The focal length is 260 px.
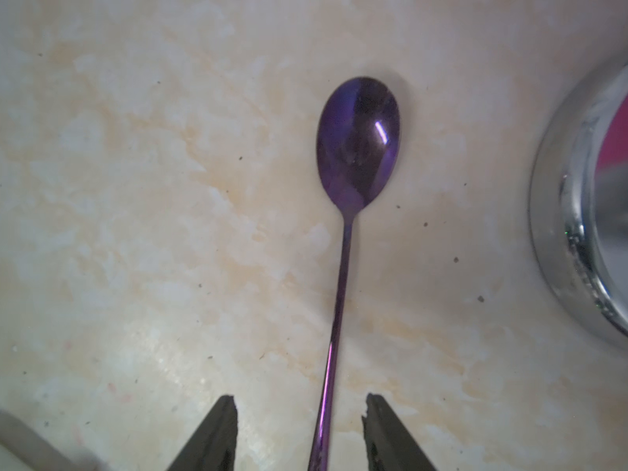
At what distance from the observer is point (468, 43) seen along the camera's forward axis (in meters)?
0.138

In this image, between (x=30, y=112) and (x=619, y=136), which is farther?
(x=30, y=112)

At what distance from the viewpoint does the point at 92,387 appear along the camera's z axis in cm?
14.4

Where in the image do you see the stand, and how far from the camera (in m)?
[585,244], 0.116 m

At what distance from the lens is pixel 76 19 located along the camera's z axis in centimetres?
14.1

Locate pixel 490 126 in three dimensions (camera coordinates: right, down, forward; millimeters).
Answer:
(89, -52, 138)

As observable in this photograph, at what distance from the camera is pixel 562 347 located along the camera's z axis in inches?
5.44

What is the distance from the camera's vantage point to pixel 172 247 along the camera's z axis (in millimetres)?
142

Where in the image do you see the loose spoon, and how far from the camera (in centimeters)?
(359, 138), 13.2 centimeters

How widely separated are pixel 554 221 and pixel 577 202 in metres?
0.010

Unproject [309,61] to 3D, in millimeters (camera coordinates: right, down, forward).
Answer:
(-3, -85, 140)

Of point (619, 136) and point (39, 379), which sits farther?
point (39, 379)

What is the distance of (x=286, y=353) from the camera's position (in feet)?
0.461

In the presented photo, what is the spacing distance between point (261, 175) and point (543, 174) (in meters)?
0.139

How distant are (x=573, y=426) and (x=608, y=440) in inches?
0.70

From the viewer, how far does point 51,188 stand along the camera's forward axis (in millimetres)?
142

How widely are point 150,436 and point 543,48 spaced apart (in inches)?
11.11

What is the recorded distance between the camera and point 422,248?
139 mm

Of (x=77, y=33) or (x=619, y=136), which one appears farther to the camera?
(x=77, y=33)
